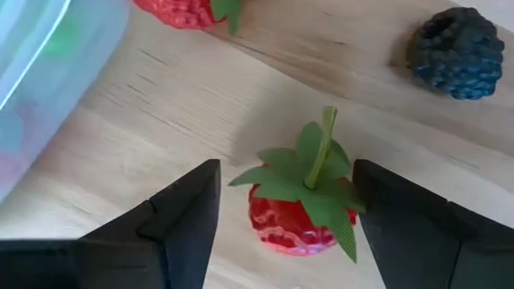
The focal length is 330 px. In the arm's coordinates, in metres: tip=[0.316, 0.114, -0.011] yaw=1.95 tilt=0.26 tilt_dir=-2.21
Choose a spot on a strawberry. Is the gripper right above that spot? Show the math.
Strawberry: pixel (299, 199)
Where the gripper would land: (294, 176)
Offset right in the image ≈ 0.001 m
Offset up in the image ≈ -0.002 m
Image right, in the arm's axes = (cos(yaw), sin(yaw)) = (cos(1.95), sin(1.95)) = (-0.370, 0.929)
Image up, in the arm's axes = (-sin(yaw), cos(yaw)) = (-0.929, -0.370)
Move = offset right × image right + offset up × image up = 0.001 × (-0.370, 0.929) + (-0.002) × (-0.929, -0.370) = (0.001, 0.002) m
Target = tip + move = (0.316, 0.114) + (0.001, 0.002) = (0.317, 0.116) m
Length of the move = √(0.001² + 0.002²) = 0.002 m
Lined up (within 0.02 m)? 0.002 < 0.02, so yes
